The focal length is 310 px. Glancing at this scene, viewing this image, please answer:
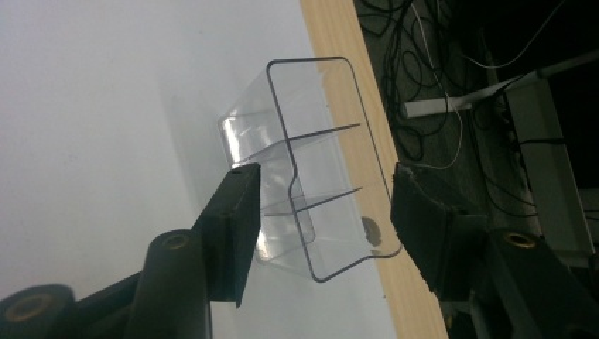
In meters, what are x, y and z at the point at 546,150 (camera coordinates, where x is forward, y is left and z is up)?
(1.256, -1.020, 0.076)

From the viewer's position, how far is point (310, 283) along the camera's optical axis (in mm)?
271

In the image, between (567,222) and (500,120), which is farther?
(500,120)

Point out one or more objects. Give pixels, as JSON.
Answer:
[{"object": "organizer", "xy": [318, 141]}]

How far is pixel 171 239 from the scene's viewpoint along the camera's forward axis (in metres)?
0.07

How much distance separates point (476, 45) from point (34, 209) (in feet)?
6.57

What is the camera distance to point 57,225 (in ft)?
0.63

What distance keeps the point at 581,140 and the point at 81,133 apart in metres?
1.62

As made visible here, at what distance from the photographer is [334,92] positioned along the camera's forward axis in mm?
204

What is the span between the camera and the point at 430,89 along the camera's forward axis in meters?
1.46

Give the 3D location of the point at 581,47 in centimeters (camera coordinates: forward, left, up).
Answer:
(119.6, -110.5, 47.6)

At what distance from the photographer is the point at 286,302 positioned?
0.846ft

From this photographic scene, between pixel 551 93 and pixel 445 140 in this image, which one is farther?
pixel 445 140

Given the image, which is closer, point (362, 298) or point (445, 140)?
point (362, 298)

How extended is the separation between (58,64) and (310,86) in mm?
169

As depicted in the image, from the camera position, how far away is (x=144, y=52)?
23.1 cm

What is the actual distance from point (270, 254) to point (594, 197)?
1588mm

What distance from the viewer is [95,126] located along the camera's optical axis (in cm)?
20.9
